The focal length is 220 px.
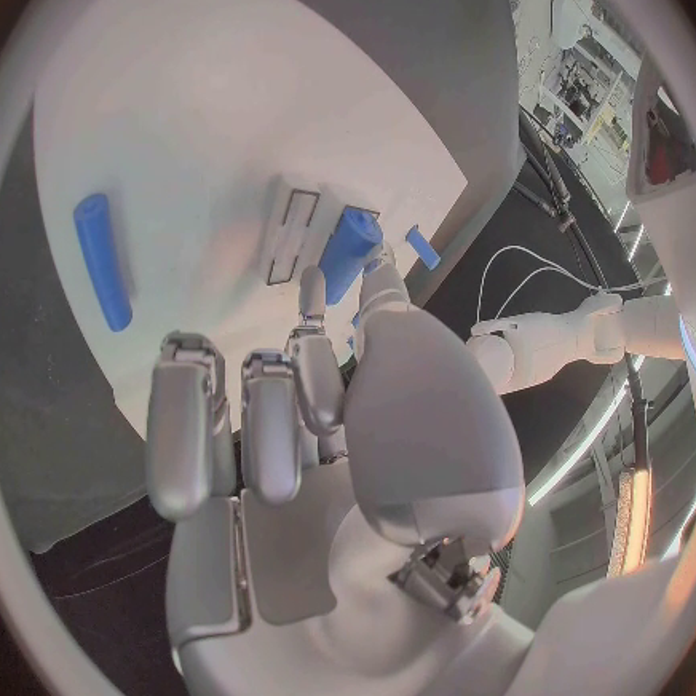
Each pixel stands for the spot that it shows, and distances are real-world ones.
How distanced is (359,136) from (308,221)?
54mm

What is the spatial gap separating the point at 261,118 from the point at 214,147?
22 millimetres

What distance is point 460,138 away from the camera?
0.531 ft

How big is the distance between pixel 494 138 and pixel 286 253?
1.043 feet

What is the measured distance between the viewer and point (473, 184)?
266mm

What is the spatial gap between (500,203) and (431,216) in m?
0.48

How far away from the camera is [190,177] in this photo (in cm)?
6.5

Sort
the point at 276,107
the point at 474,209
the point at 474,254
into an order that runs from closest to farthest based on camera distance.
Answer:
the point at 276,107, the point at 474,209, the point at 474,254

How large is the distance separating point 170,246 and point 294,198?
2.60 inches

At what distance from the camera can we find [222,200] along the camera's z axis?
83 millimetres

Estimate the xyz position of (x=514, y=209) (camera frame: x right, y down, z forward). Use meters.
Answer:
(0.526, -0.342, 0.496)

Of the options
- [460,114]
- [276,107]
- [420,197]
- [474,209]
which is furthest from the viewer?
[474,209]

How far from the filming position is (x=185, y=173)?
62 mm

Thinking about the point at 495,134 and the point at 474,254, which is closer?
the point at 495,134

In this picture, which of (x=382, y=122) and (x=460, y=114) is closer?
(x=382, y=122)

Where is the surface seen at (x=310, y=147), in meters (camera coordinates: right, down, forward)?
(-0.020, -0.085, 0.093)

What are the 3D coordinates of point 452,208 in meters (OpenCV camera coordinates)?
(0.158, -0.168, 0.274)

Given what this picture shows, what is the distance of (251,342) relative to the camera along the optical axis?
0.18m

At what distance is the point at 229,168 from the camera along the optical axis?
0.245ft

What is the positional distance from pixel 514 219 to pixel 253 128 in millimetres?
753

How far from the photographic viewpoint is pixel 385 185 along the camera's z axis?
152mm

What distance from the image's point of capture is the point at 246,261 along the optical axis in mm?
120

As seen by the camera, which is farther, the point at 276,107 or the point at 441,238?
the point at 441,238
